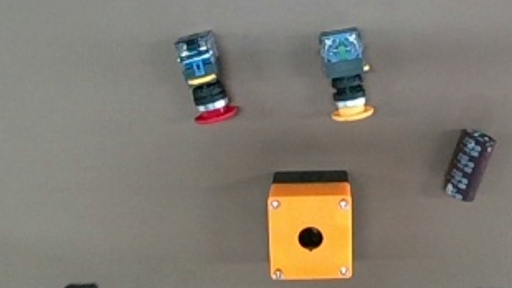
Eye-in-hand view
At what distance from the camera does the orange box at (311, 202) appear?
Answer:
549 millimeters
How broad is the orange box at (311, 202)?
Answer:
71 millimeters
